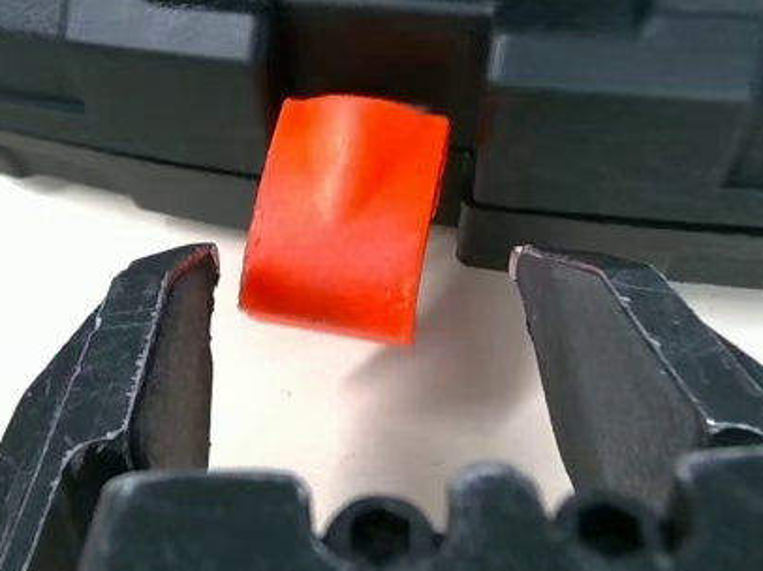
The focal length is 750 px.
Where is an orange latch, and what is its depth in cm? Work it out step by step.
Location: (346, 213)
Edge pixels: (321, 332), (367, 98)
Span in the image = sqrt((367 - 321)**2 + (332 - 98)**2) = 238 px
Actual span ~ 3.8 cm
Depth = focal length * actual span / span in the image = 750 * 3.8 / 238 = 12.0 cm
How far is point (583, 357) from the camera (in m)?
0.087
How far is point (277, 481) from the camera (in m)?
0.057
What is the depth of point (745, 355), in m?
0.070
